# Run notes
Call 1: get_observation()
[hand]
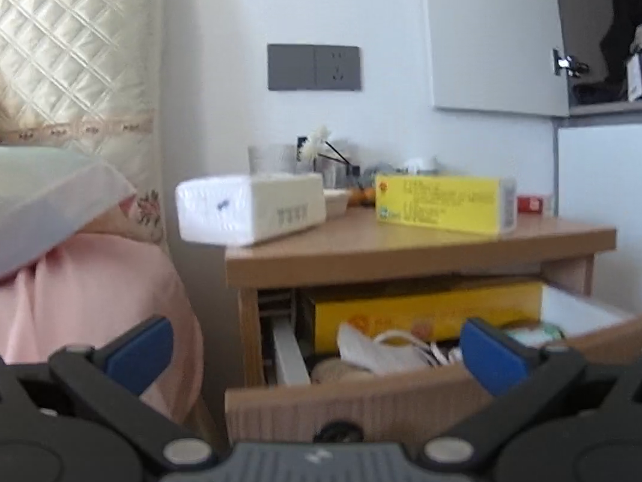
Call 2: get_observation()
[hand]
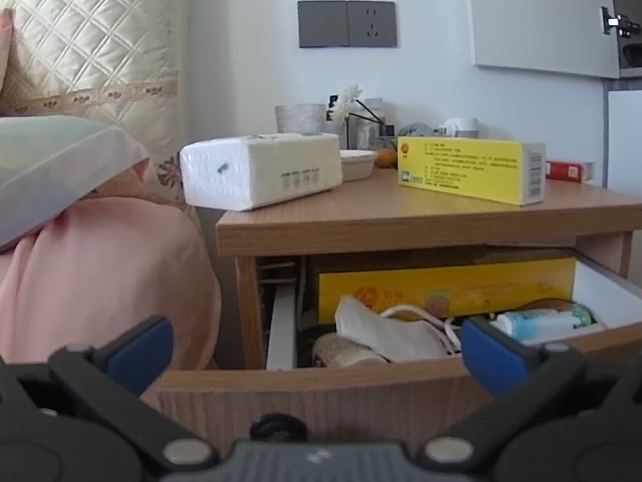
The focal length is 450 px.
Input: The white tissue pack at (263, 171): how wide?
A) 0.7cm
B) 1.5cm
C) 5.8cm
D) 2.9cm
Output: C
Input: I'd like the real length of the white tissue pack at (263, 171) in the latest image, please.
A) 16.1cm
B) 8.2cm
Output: A
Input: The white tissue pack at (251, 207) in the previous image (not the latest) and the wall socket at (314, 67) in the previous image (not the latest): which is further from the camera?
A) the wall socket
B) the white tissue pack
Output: A
